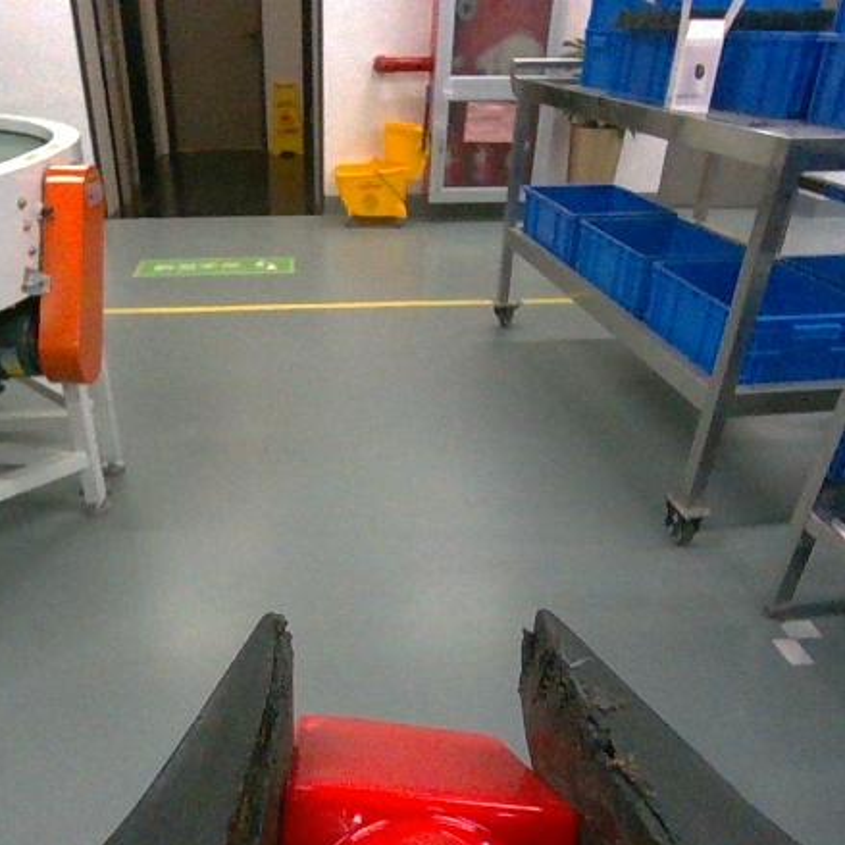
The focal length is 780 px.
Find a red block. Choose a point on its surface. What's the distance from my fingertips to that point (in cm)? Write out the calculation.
Where the fingertips would meet: at (403, 656), depth ≈ 10.1 cm
Red block: at (420, 830), depth ≈ 7.4 cm
Ahead = object depth − fingertip depth = 7.4 − 10.1 = -2.7 cm
Right of the fingertips ≈ -0.1 cm
Down from the fingertips ≈ 1.1 cm
Total distance = √(ahead² + right² + down²) = √((-2.7)² + (-0.1)² + 1.1²) = 2.9 cm
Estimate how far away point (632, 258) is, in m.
2.041
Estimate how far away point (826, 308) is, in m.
1.811
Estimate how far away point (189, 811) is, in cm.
6.6
